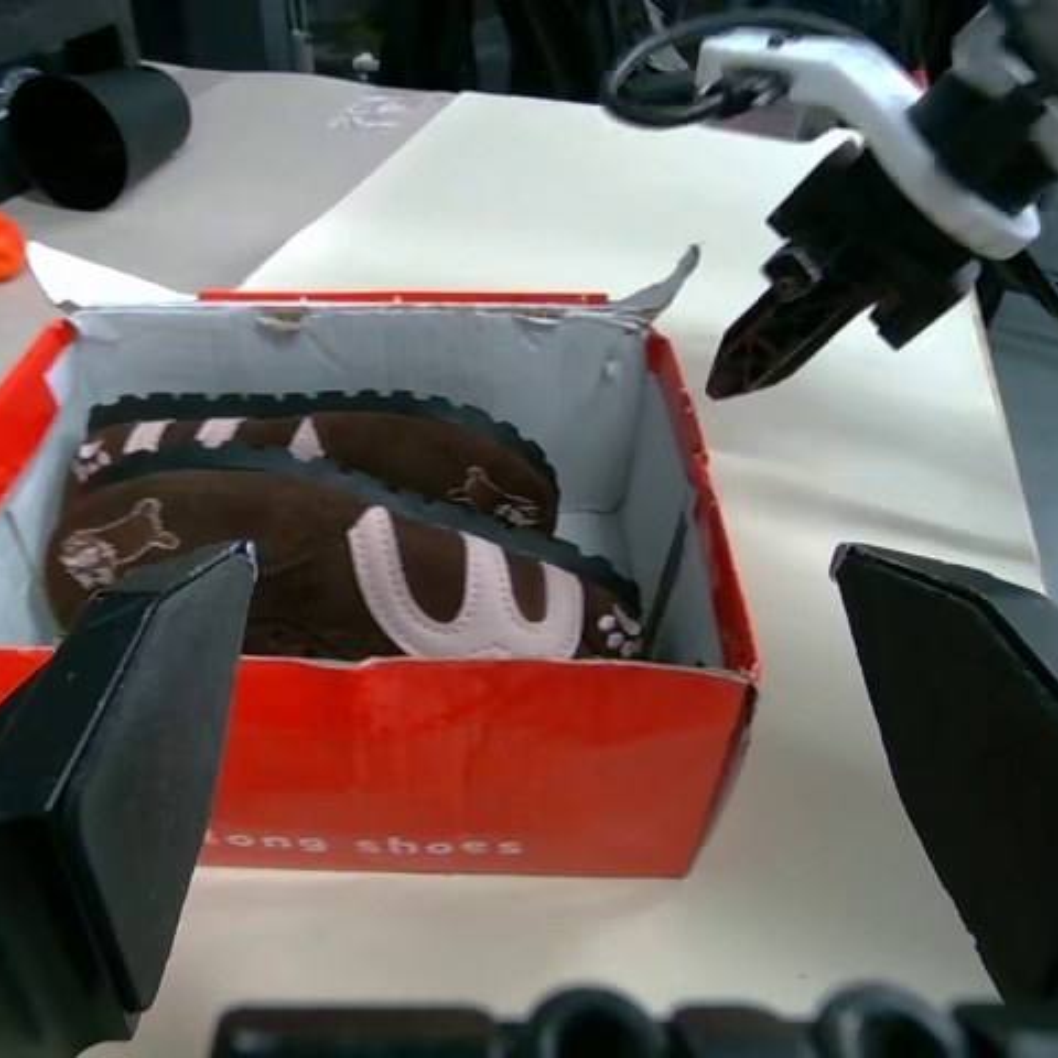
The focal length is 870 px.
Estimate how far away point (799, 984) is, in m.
0.203
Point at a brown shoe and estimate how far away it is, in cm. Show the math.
Pixel: (424, 446)
Endpoints: (89, 437), (551, 467)
Size in the image = √((551 - 89)² + (467 - 437)²) = 463 px
Real size ≈ 13.6 cm
Distance from the camera = focal length × real size / size in the image = 870 × 13.6 / 463 = 25.6 cm
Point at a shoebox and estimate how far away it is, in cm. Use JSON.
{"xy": [499, 765], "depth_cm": 19.2}
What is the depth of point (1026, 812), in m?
0.069
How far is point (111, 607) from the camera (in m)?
0.076
